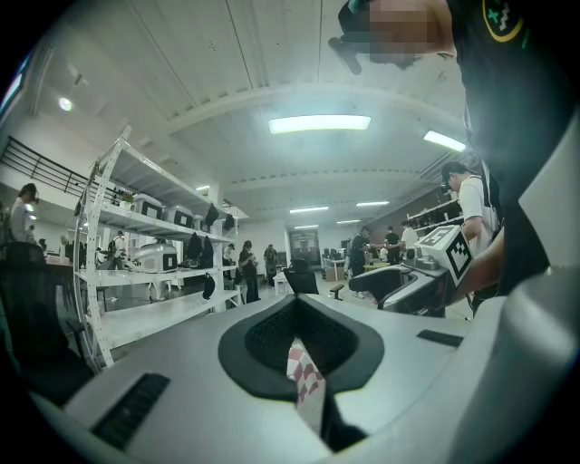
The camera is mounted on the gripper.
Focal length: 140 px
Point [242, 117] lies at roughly 145.2cm from the camera.
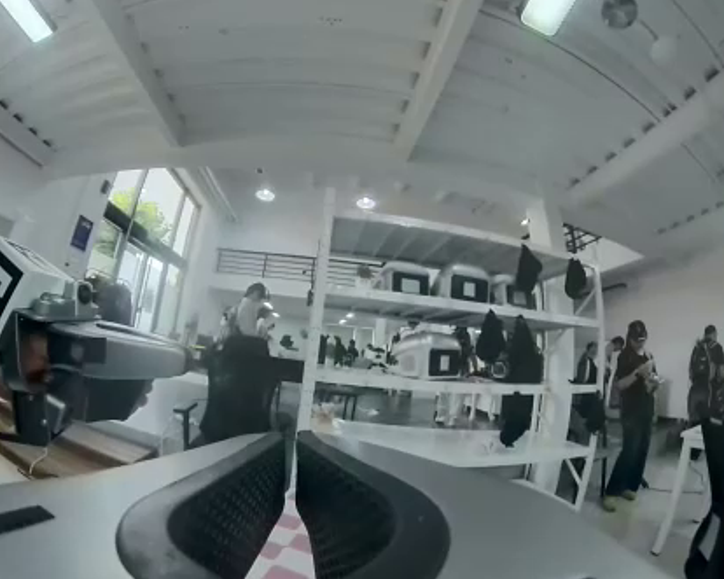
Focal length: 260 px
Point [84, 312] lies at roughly 15.6cm from the camera.
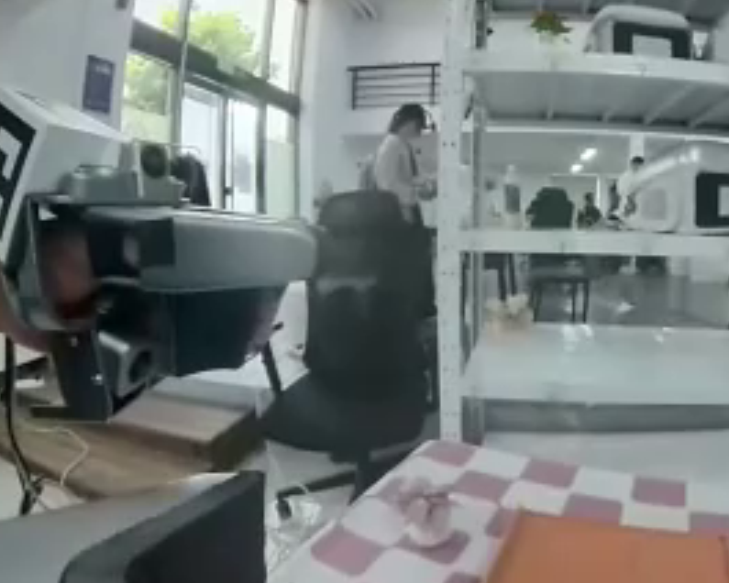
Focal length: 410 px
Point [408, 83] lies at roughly 630.1cm from the camera.
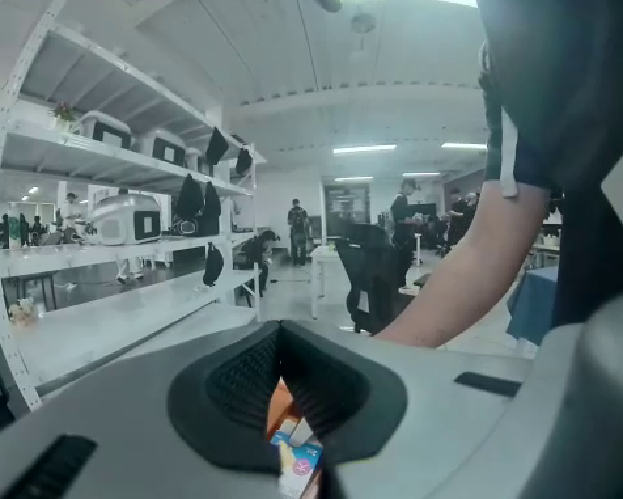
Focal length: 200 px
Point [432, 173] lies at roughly 469.6cm from the camera.
